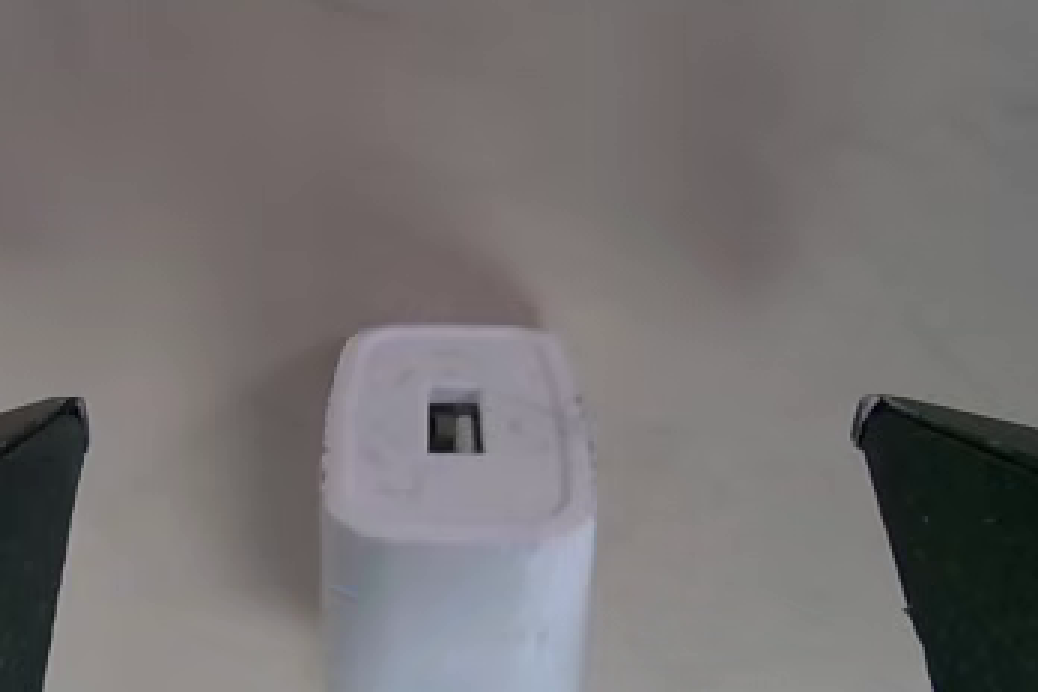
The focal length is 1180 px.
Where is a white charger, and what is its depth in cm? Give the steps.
Position in the image: (451, 618)
Endpoints: (326, 632), (586, 632)
Size in pixels = 586 − 326 = 260 px
Real size ≈ 2.2 cm
Distance from the camera = focal length × real size / size in pixels = 1180 × 2.2 / 260 = 10.0 cm
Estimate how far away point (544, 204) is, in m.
0.108
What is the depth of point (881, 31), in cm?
9.9
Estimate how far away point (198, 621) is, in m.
0.126
